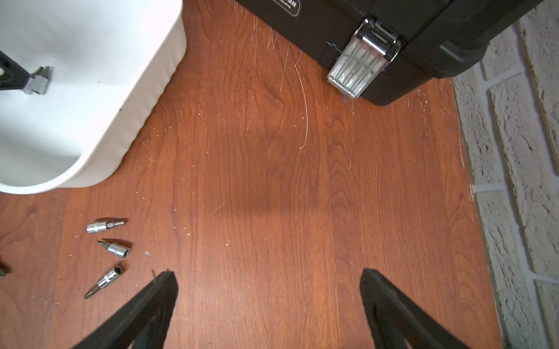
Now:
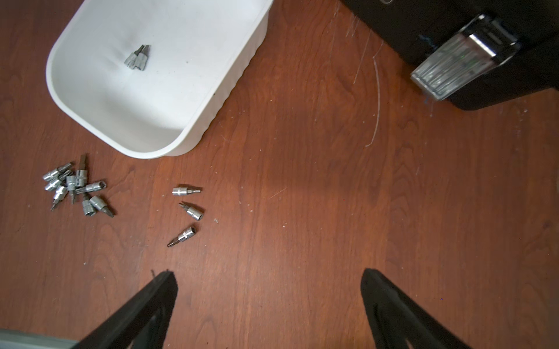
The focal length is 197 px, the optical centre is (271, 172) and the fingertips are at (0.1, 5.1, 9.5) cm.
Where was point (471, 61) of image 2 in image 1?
[370, 60]
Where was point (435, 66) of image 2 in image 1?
[345, 68]
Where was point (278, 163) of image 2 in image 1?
[214, 178]
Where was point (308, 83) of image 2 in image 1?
[236, 94]
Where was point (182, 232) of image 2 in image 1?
[104, 276]
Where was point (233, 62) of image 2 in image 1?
[143, 76]
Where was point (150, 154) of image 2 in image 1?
[40, 187]
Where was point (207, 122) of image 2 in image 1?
[124, 143]
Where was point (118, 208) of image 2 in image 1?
[13, 263]
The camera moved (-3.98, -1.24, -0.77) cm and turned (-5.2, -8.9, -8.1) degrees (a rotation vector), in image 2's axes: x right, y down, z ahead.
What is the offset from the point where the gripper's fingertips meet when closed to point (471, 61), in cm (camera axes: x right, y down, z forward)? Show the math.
Match in image 1: (370, 60)
Lens distortion: small, but non-square pixels can throw off triangulation
Estimated depth ≈ 18.9 cm
Right of the camera ≈ 19.4 cm
Down from the camera ≈ -9.9 cm
Offset = (right, down, depth) - fingertips = (19.4, -9.9, 18.9) - (0.1, 5.1, 9.5) = (19.3, -15.0, 9.4) cm
Between the fingers? no
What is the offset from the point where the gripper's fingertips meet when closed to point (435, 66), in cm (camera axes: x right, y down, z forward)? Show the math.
Match in image 1: (345, 68)
Lens distortion: small, but non-square pixels can throw off triangulation
Estimated depth ≈ 21.1 cm
Right of the camera ≈ 17.8 cm
Down from the camera ≈ -10.6 cm
Offset = (right, down, depth) - fingertips = (17.8, -10.6, 21.1) - (0.1, 5.1, 9.5) = (17.7, -15.7, 11.6) cm
Between the fingers? no
